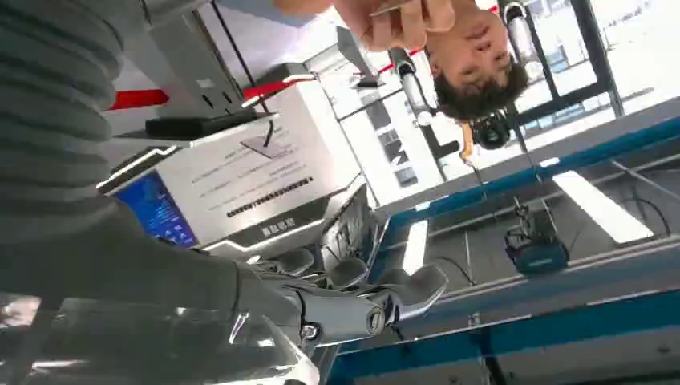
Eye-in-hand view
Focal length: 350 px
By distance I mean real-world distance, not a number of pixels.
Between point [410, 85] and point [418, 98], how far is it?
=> They're about 0.082 m apart.
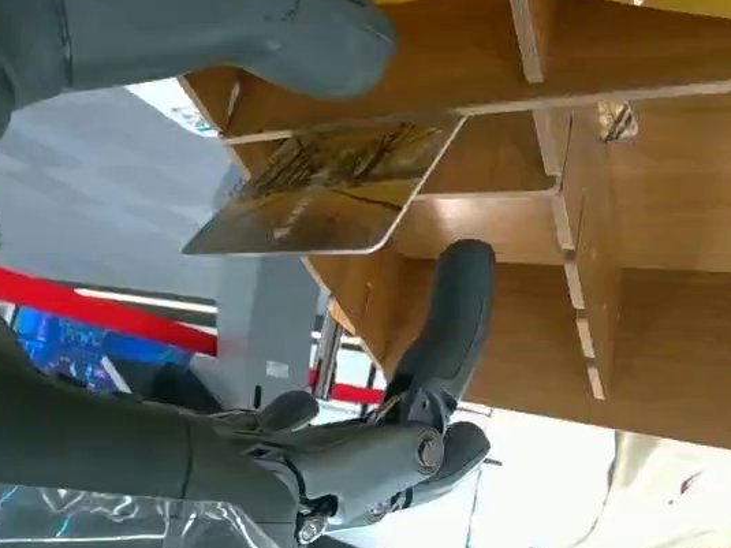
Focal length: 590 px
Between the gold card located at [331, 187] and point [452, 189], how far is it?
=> They're about 0.033 m apart.
